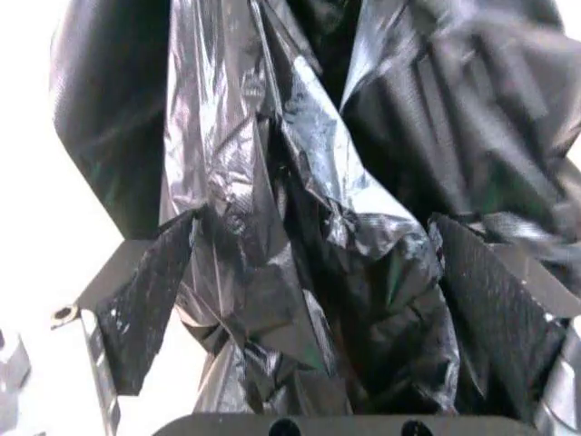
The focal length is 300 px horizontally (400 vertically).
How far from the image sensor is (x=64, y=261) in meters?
0.307

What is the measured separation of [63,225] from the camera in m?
0.288

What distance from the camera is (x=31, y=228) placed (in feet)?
0.942

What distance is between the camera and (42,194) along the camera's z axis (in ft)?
0.885

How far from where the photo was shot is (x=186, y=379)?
396mm

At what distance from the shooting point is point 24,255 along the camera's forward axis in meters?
0.304

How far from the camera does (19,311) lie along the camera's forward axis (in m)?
0.340
